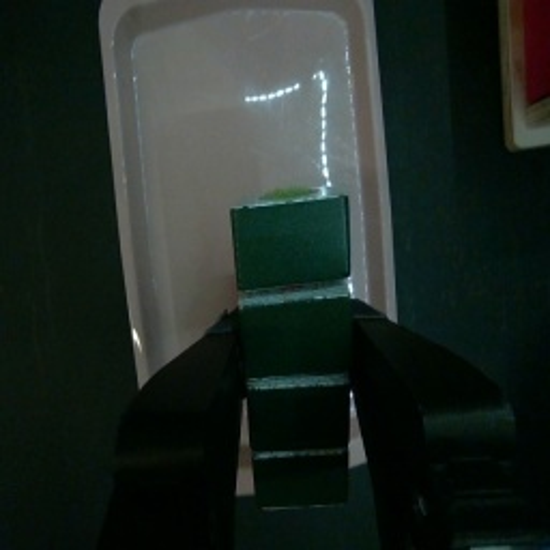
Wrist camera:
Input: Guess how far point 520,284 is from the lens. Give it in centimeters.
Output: It's 21.6 centimeters away.
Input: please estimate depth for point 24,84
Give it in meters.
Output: The depth is 0.190 meters.
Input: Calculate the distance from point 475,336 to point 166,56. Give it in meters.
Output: That's roughly 0.228 meters.
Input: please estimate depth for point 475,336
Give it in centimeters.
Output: Depth: 21.3 centimeters.
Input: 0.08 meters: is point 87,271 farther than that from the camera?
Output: Yes.
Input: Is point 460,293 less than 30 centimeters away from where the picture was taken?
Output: Yes.
